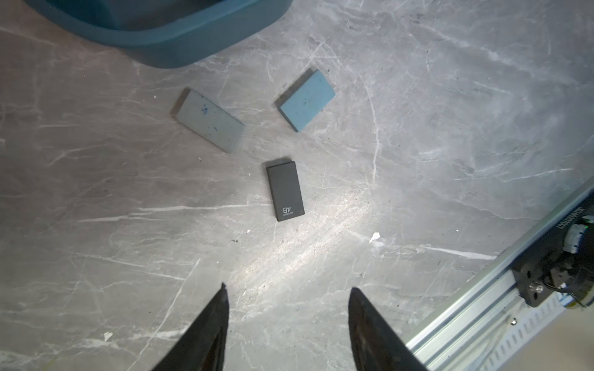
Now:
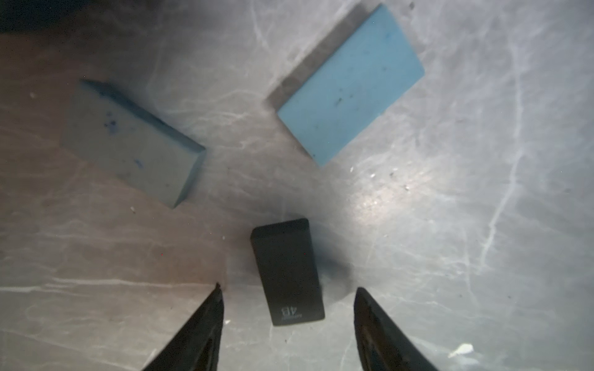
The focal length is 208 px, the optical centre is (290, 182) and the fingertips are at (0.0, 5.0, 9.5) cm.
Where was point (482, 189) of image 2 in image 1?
[366, 145]
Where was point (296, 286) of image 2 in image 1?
[290, 196]
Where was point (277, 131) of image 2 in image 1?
[277, 118]
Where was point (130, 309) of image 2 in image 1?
[187, 227]
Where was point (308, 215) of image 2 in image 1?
[293, 159]
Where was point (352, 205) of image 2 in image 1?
[313, 154]
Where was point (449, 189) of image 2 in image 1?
[353, 145]
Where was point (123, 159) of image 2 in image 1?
[208, 126]
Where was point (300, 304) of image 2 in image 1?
[292, 205]
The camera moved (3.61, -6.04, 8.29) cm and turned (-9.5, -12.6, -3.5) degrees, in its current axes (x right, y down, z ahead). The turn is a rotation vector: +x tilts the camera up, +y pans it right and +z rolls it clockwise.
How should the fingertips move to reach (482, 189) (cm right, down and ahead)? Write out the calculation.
Same point in image 1: (366, 145)
Lens distortion: small
Corrected for the turn = (366, 145) rotated by (9.5, 12.6, 3.5) degrees = (432, 108)
Shift in y = 108 − 189 = -81 px
Pixels from centre = 108 − 182 = -74 px
Depth = (focal length × move down − pixels from centre × move ahead) ÷ shift = (208 × (-6.04) − (-74) × 8.29) ÷ (-81) = (-1256.32 − (-613.46)) ÷ (-81) = -642.86 ÷ (-81) = 7.9 cm
Right of the camera = (x − centre x) × depth ÷ focal length = (482 − 290) × 7.9 ÷ 208 = 7.3 cm
Down from the camera = (y − centre y) × depth ÷ focal length = (189 − 182) × 7.9 ÷ 208 = 0.3 cm
From the fingertips = (right, down, depth) − fingertips = (7.3, 0.3, 7.9) − (0.0, 5.0, 9.5) = (7.3, -4.7, -1.6) cm
Between the fingers? no
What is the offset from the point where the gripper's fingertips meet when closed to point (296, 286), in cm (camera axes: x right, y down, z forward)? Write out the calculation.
Same point in image 1: (290, 196)
Lens distortion: small
Corrected for the turn = (290, 196) rotated by (9.5, 12.6, 3.5) degrees = (337, 163)
Shift in y = 163 − 286 = -123 px
Pixels from centre = 163 − 182 = -19 px
Depth = (focal length × move down − pixels from centre × move ahead) ÷ shift = (208 × (-6.04) − (-19) × 8.29) ÷ (-123) = (-1256.32 − (-157.51)) ÷ (-123) = -1098.81 ÷ (-123) = 8.9 cm
Right of the camera ≈ 0.3 cm
Down from the camera ≈ 4.2 cm
From the fingertips = (right, down, depth) − fingertips = (0.3, 4.2, 8.9) − (0.0, 5.0, 9.5) = (0.3, -0.8, -0.6) cm
Between the fingers? maybe
